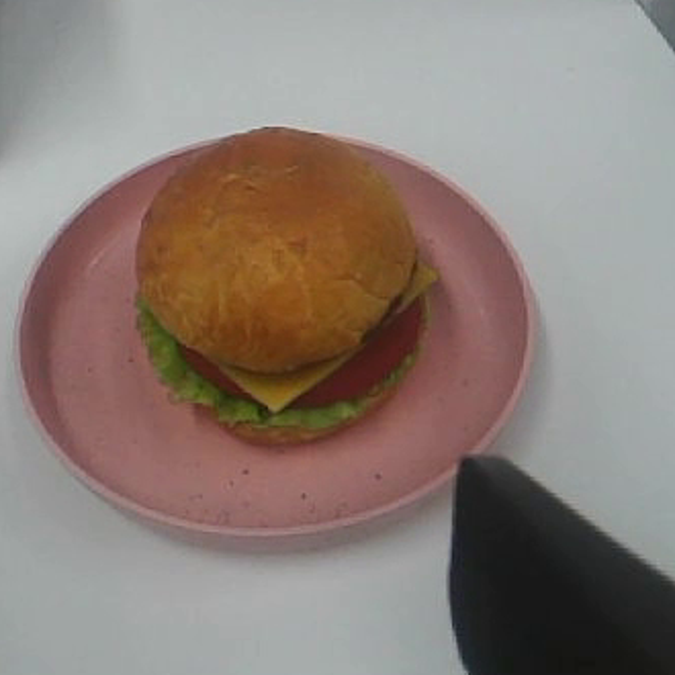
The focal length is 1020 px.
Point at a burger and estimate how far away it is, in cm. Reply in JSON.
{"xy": [283, 281], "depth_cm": 33.1}
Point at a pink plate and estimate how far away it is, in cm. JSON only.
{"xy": [142, 451], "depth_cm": 40.1}
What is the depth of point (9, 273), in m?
0.484
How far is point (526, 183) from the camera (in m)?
0.489
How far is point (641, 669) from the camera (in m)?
0.076
